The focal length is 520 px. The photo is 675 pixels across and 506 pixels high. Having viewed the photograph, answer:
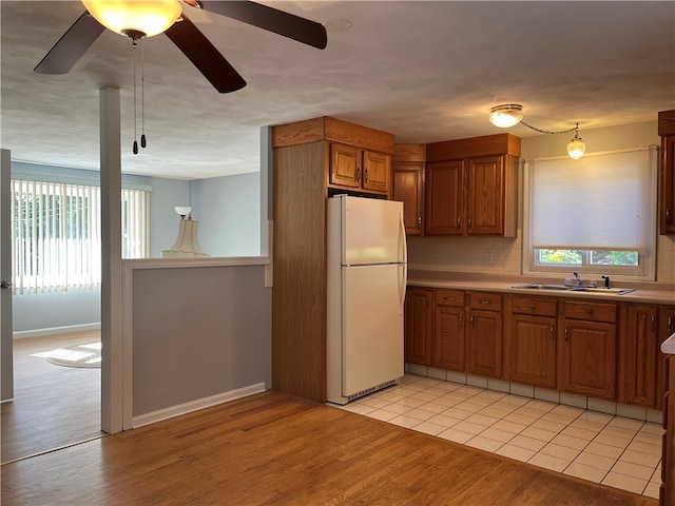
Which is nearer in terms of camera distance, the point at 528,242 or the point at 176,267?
the point at 176,267

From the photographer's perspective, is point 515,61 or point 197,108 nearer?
point 515,61

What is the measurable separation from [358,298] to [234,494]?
6.03ft

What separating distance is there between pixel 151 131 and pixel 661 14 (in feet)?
12.7

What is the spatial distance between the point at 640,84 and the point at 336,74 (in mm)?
1836

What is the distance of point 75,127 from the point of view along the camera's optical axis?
14.6 ft

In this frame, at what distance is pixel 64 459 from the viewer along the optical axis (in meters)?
2.97

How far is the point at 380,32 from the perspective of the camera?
2.35m

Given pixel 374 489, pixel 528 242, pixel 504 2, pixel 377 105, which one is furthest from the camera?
pixel 528 242

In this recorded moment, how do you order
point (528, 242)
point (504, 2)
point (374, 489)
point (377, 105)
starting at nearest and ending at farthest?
point (504, 2)
point (374, 489)
point (377, 105)
point (528, 242)

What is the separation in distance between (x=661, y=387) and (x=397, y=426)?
1816 mm

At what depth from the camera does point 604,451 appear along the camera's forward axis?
10.2 feet

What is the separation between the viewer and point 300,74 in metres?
2.95

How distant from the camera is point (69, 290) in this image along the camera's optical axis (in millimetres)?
6973

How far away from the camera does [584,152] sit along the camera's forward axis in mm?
4391

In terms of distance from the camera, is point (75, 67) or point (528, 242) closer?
point (75, 67)

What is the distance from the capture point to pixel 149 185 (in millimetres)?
7738

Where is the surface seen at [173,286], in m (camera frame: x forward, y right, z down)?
(3.72, -1.18, 0.24)

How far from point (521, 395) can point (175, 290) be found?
2.87m

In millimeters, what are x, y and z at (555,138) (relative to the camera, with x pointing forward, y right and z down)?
(4578, 1922, -1010)

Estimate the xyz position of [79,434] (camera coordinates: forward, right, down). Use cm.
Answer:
(334, -166, 117)

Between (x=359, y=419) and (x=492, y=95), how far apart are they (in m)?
2.38

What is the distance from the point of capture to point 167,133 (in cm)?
469
